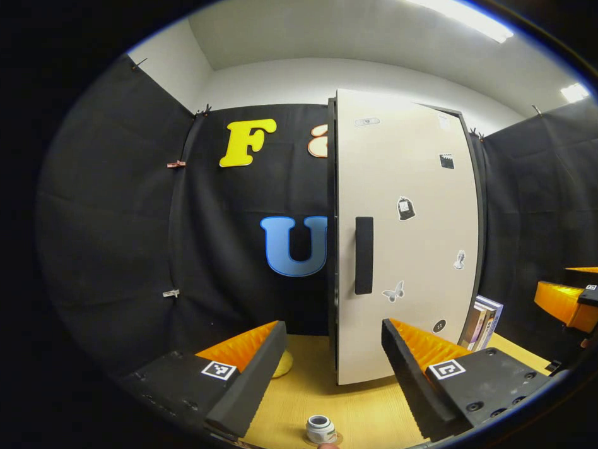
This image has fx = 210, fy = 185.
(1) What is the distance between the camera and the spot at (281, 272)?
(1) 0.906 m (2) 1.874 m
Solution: 1
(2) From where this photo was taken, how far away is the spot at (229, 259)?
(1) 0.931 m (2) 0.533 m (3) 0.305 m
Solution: 1
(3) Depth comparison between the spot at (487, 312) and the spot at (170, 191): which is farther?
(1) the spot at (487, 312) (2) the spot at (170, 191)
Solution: 2
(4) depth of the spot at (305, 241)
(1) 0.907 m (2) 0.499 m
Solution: 1
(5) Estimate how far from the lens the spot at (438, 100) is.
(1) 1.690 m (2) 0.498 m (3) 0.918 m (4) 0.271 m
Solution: 3
